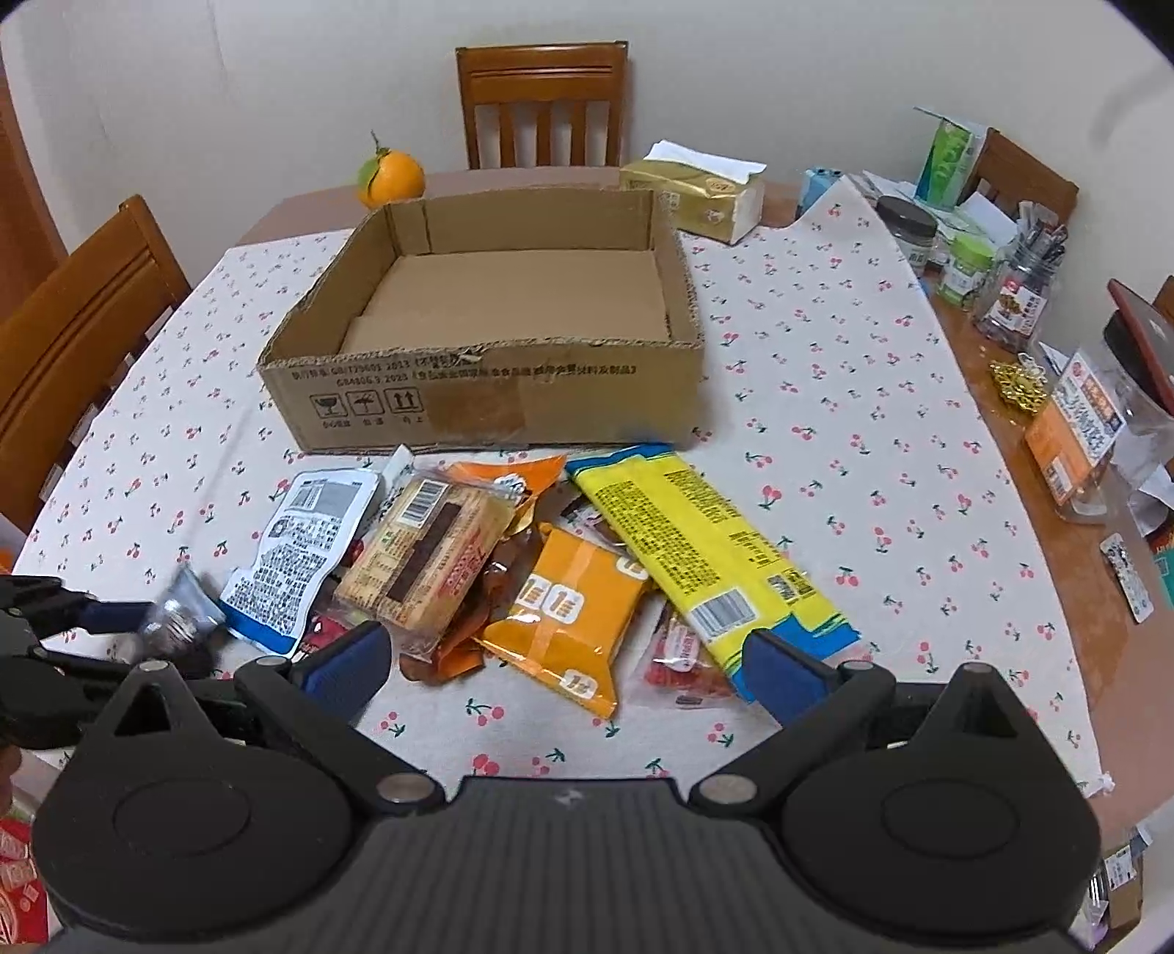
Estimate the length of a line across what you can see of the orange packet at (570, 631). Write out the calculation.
Physical size ≈ 6.7 cm
Edge pixels: (542, 682), (615, 554)
Apparent size = sqrt((615 - 542)^2 + (682 - 554)^2) = 147 px
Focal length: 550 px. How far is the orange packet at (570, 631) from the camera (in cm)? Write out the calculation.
Distance from the camera = focal length * physical size / apparent size = 550 * 6.7 / 147 = 25.1 cm
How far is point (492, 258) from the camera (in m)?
0.455
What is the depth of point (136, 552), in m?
0.284
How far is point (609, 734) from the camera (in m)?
0.228
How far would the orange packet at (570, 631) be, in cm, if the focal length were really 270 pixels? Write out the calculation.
Distance from the camera = focal length * physical size / apparent size = 270 * 6.7 / 147 = 12.3 cm
